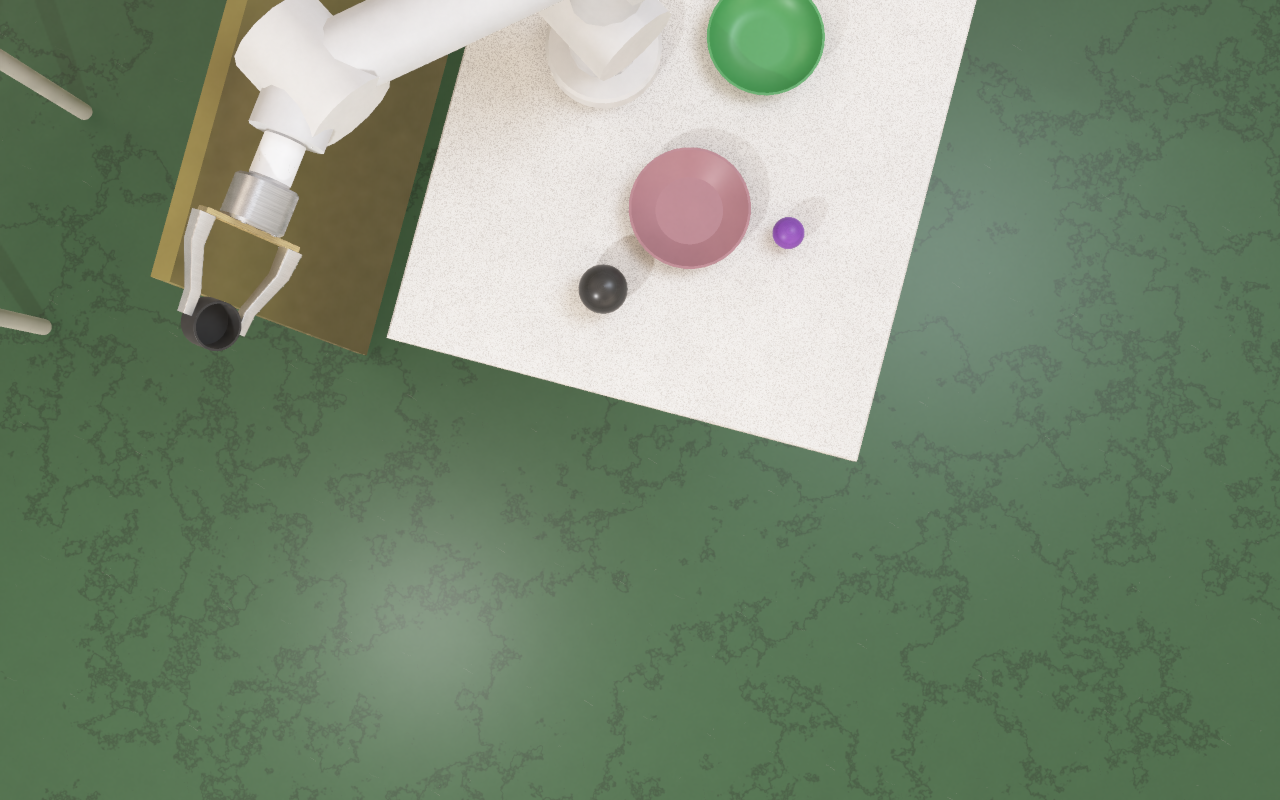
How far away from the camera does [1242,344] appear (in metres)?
2.734

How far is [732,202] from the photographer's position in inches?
72.27

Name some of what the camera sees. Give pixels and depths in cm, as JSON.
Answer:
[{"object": "ball", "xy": [788, 233], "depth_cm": 180.8}, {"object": "plate", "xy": [689, 208], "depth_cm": 184.2}]

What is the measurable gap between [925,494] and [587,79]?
1.187 m

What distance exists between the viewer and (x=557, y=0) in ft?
4.941

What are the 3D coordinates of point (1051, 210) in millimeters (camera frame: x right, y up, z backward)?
(712, 328, -2743)

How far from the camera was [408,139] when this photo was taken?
260.4 centimetres

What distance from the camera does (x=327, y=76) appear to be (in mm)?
1505

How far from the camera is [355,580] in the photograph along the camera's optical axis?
272.1 centimetres

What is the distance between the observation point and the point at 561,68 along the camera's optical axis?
5.962ft

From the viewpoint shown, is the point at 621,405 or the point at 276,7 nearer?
the point at 276,7

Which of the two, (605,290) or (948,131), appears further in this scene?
(948,131)

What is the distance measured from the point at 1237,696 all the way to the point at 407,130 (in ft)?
5.559

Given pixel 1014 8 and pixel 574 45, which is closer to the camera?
pixel 574 45

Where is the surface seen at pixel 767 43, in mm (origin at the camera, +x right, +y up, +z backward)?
(149, 416, -1849)

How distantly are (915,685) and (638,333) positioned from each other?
1.142 metres

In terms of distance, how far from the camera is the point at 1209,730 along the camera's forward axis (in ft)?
8.890

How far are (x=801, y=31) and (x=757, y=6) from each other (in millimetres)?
59
